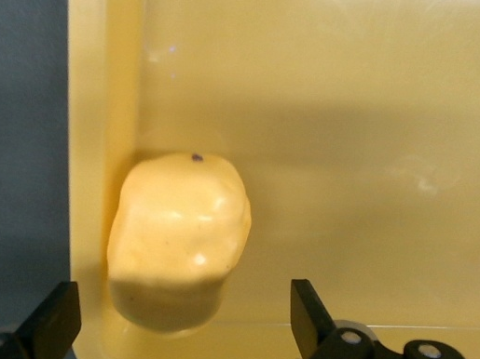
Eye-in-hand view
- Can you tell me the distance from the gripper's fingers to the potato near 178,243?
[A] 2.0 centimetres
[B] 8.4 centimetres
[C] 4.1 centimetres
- C
